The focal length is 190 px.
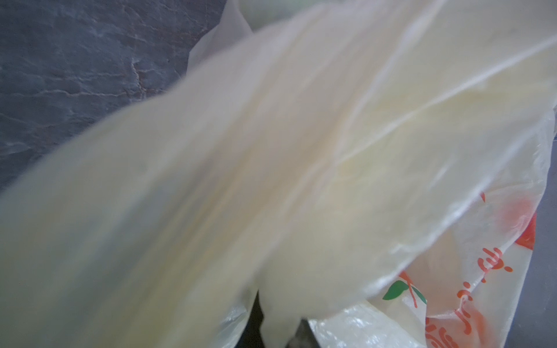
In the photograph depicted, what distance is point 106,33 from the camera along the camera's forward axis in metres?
0.102

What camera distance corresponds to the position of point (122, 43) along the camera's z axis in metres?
0.106

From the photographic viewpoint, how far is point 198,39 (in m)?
0.125

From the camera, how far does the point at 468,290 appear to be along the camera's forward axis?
0.142 metres

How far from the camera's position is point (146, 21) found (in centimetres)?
11.2

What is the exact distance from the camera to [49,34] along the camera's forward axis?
91 mm

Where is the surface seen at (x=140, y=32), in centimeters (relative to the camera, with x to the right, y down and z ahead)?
(-7.8, -7.0, 11.0)

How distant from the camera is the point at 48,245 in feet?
0.325

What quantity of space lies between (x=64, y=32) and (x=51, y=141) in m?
0.050

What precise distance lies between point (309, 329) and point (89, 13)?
0.543ft

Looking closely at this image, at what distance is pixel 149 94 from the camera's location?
0.111 metres

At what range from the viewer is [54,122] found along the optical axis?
9.1 cm

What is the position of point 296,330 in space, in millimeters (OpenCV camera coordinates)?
(6, 51, 65)

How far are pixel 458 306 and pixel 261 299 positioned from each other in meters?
0.156

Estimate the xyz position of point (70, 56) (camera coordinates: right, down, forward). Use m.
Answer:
(-0.101, -0.050, 0.095)
